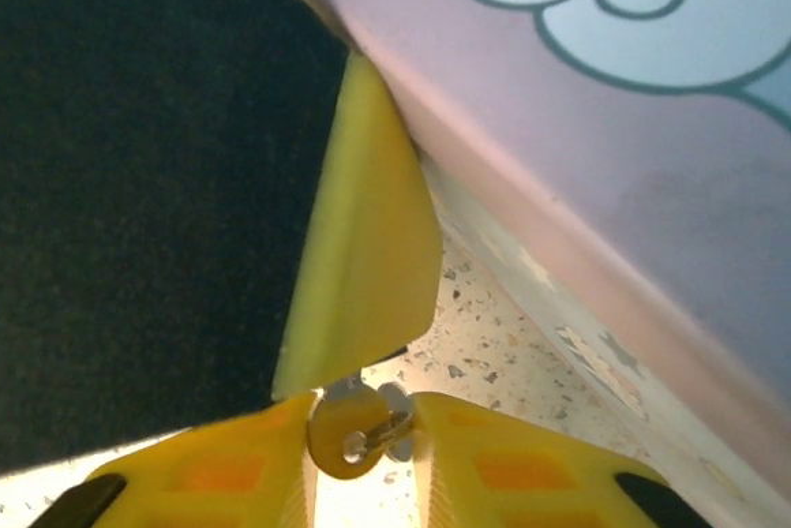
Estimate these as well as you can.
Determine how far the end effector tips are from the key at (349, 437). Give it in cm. About 1.0 cm
